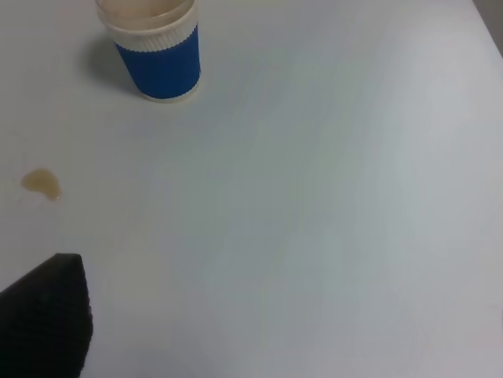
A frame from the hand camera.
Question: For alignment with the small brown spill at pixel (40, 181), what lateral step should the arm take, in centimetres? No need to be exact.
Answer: 19 left

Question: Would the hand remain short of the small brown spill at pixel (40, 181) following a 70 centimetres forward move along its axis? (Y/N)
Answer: N

